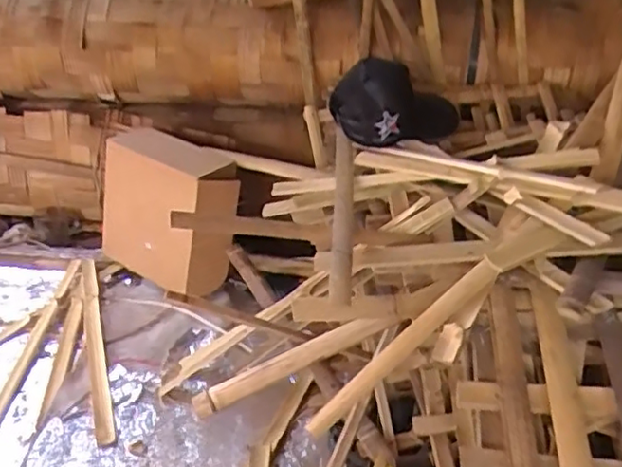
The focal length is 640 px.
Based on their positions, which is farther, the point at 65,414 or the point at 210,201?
the point at 210,201

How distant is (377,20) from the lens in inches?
50.94

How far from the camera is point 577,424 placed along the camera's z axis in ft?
2.50

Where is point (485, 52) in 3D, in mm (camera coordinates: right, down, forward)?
(358, -370, 1304)

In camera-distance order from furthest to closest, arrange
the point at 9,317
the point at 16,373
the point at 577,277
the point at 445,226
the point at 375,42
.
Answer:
1. the point at 375,42
2. the point at 9,317
3. the point at 16,373
4. the point at 445,226
5. the point at 577,277

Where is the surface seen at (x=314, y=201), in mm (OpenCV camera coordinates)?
(5, -52, 1047)

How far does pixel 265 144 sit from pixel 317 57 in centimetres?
28.9

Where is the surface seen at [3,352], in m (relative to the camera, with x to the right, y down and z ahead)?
(-0.520, 0.201, 1.077)

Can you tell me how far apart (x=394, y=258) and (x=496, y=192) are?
17.6 centimetres

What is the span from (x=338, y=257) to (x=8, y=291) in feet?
2.45

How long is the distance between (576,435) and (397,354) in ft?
0.75

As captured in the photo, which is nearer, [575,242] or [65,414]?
[575,242]

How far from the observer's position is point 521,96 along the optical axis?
1265 millimetres

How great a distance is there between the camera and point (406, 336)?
2.620 ft

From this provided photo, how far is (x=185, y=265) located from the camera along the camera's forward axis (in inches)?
49.51

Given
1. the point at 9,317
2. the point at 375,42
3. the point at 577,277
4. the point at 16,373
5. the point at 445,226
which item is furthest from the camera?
the point at 375,42

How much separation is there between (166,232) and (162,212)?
39mm

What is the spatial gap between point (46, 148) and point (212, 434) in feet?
2.53

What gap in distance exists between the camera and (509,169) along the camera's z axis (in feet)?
3.03

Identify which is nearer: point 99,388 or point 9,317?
point 99,388

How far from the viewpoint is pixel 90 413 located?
959 millimetres

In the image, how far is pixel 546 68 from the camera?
1.28 metres

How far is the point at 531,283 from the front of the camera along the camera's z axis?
2.785 ft
